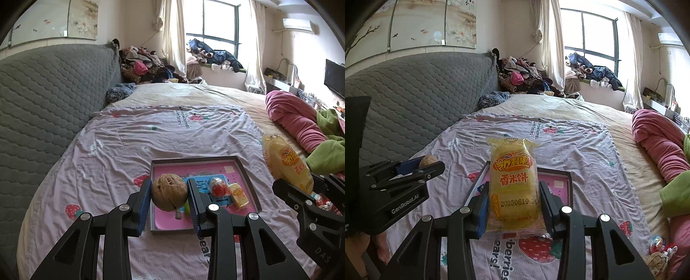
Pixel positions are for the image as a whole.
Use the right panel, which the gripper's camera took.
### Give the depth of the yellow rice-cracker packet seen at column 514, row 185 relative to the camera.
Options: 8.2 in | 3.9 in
3.9 in

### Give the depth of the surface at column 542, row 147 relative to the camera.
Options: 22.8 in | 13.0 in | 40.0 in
22.8 in

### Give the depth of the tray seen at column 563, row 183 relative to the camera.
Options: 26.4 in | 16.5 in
16.5 in

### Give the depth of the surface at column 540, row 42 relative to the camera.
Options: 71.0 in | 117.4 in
71.0 in

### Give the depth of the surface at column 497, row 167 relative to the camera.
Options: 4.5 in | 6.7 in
4.5 in

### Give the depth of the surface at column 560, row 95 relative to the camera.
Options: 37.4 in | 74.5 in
74.5 in

